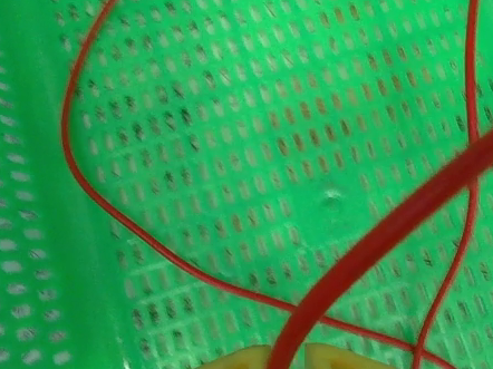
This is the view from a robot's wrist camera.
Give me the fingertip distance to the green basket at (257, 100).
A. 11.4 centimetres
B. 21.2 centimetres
A

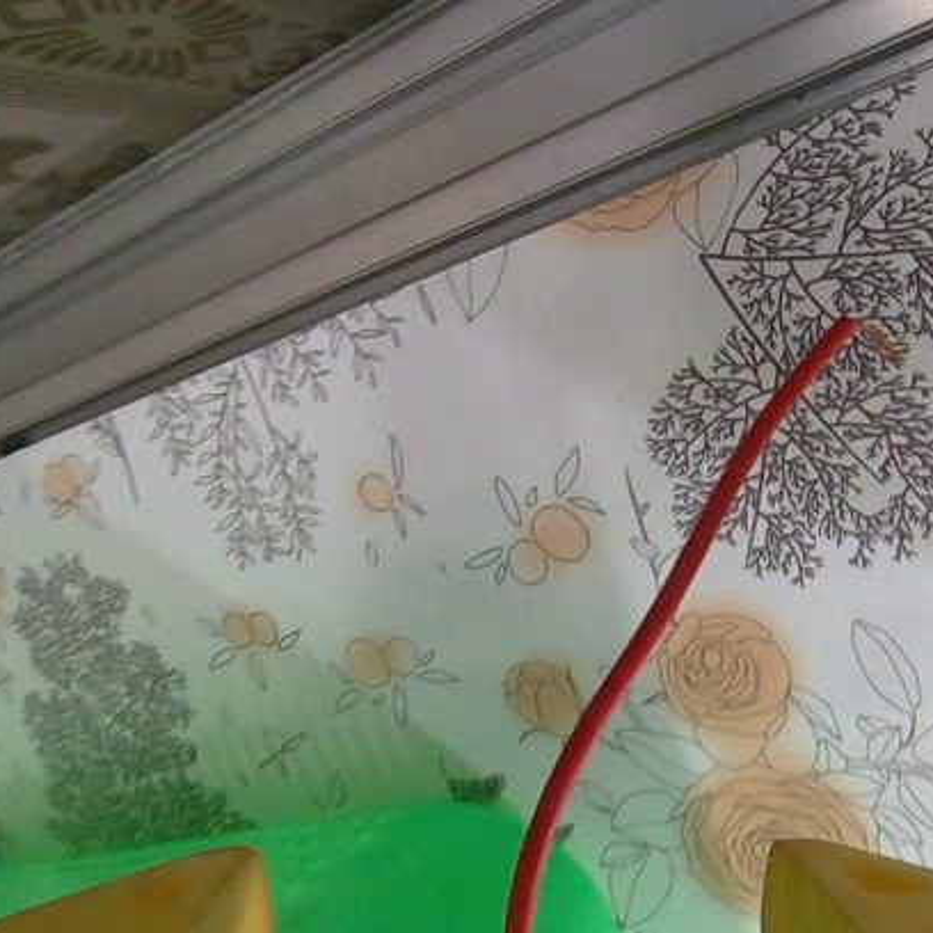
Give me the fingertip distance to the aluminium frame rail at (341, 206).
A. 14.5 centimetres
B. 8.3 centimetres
A

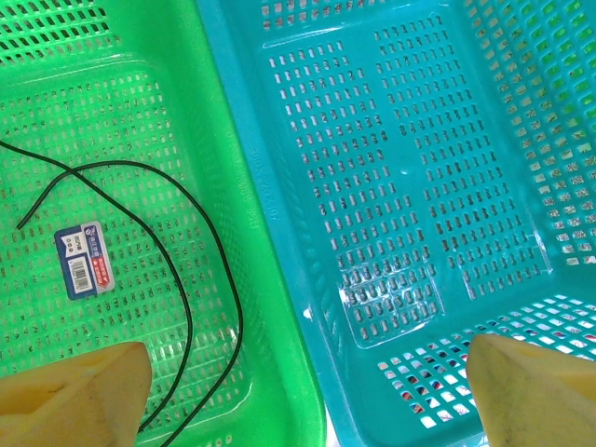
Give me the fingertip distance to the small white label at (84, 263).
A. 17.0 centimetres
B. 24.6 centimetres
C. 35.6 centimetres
B

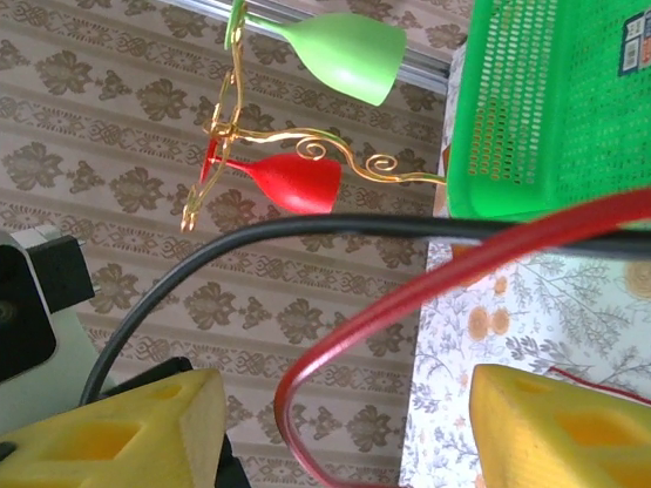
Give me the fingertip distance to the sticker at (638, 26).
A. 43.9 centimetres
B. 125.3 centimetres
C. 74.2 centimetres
A

